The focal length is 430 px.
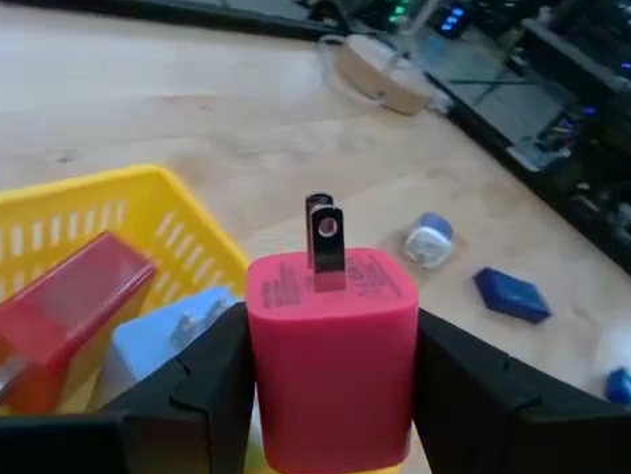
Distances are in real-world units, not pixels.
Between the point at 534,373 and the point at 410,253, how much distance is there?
0.279 m

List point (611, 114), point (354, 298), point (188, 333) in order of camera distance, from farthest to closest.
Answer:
1. point (611, 114)
2. point (188, 333)
3. point (354, 298)

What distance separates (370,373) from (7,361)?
0.111 meters

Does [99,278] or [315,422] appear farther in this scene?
[99,278]

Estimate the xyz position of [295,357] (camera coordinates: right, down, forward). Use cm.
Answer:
(-0.4, 2.2, 7.9)

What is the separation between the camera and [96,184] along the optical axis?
16.2 centimetres

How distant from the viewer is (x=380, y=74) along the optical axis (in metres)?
0.552

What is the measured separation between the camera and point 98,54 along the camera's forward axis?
0.324 meters

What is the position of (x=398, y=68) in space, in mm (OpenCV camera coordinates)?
(112, -230, 604)

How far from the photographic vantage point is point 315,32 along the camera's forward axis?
606 millimetres

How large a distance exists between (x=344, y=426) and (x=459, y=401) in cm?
2.4

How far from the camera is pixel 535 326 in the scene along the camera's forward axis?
14.99 inches

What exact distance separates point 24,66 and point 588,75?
1063 millimetres

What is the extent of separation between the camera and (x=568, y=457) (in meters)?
0.051

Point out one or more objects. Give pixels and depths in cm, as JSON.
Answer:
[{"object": "red plug", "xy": [54, 307], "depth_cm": 13.1}, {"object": "pink plug", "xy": [330, 349], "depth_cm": 8.0}]

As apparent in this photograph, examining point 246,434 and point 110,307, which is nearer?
point 246,434

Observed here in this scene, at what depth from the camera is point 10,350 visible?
119 millimetres

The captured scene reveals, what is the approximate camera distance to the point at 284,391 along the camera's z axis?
0.081 m
